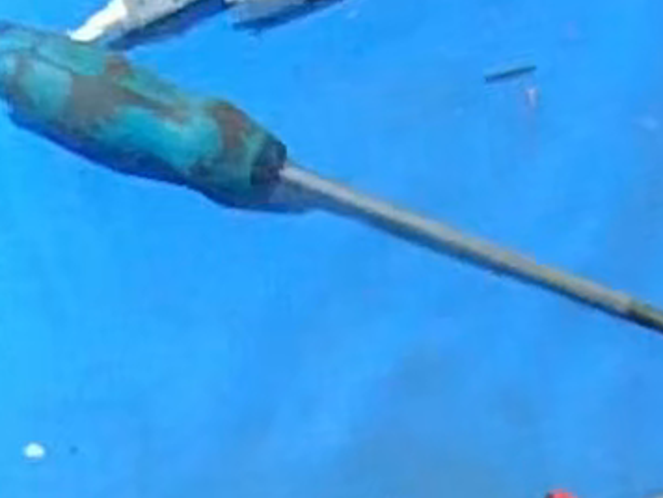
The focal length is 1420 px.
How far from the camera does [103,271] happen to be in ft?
1.487

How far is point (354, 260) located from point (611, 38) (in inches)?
4.93

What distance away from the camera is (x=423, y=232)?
456mm

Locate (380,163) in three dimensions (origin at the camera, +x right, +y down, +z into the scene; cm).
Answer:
(1.6, -2.8, 46.8)

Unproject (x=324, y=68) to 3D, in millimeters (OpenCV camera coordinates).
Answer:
(-2, -62, 490)

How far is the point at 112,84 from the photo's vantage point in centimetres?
45.6

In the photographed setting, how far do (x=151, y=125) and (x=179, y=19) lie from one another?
2.52 inches

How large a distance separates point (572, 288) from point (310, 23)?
0.453 ft

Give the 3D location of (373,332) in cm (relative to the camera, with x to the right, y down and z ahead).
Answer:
(1.3, 2.6, 43.7)

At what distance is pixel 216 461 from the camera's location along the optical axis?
0.411m

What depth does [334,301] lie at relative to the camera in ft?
1.450

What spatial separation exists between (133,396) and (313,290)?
66mm

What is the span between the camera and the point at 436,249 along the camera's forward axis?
45.2 centimetres

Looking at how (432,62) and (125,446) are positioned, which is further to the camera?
(432,62)

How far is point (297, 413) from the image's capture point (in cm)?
42.1

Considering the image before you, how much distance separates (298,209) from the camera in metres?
0.461

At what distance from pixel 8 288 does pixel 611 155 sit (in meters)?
0.200

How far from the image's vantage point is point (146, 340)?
1.429 ft

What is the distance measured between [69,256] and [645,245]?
18.3cm

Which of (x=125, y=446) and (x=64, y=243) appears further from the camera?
(x=64, y=243)
